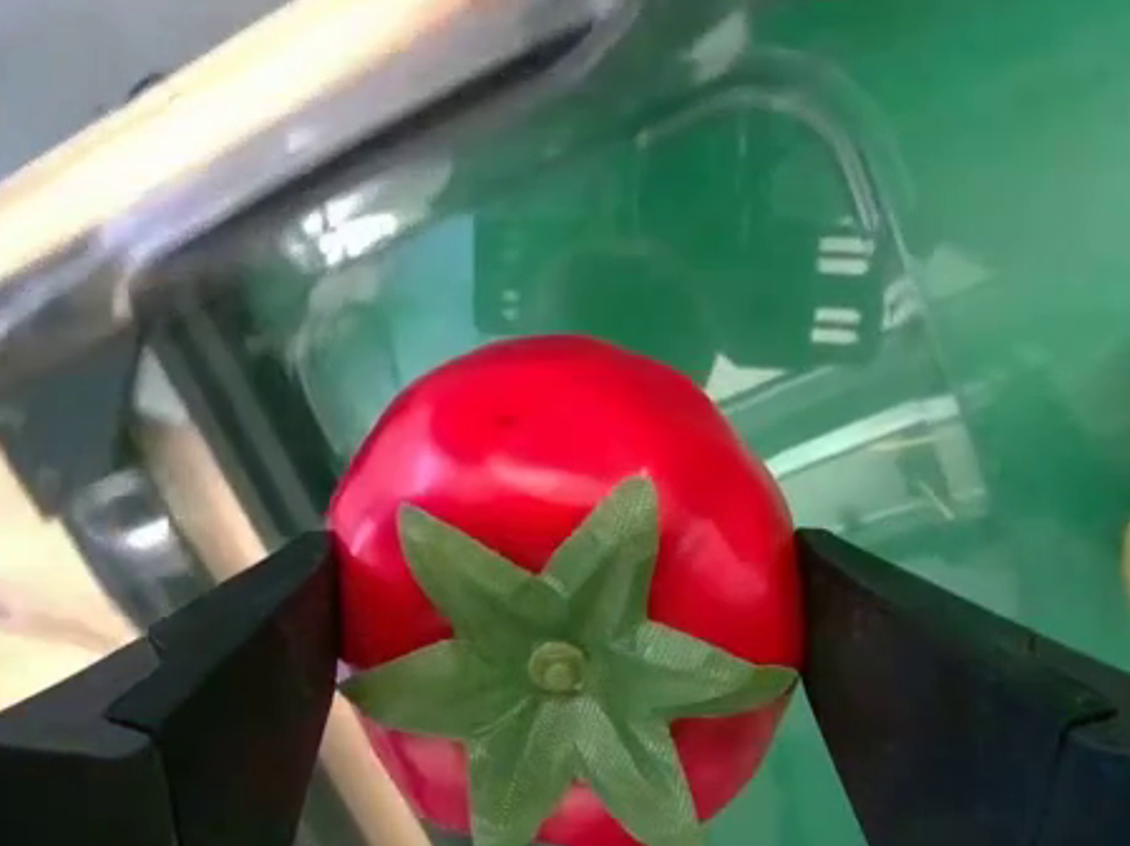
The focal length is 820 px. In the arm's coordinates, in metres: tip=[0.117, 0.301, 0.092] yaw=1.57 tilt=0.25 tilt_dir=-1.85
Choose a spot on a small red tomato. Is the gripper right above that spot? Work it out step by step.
Small red tomato: pixel (559, 577)
Going straight down, the gripper lands at: (572, 575)
Error right in the picture ~ 0.002 m
Error up in the picture ~ 0.012 m
Picture right, in the arm's axes = (cos(yaw), sin(yaw)) = (cos(1.57), sin(1.57)) = (0.001, 1.000)
Picture up, in the arm's axes = (-sin(yaw), cos(yaw)) = (-1.000, 0.001)
Move = error right * picture right + error up * picture up = 0.002 * (0.001, 1.000) + 0.012 * (-1.000, 0.001) = (-0.012, 0.002) m
Goal = tip + move = (0.117, 0.301) + (-0.012, 0.002) = (0.105, 0.303) m
Distance to move = sqrt((-0.012)**2 + 0.002**2) = 0.012 m
Lined up (within 0.02 m)? 0.012 < 0.02, so yes
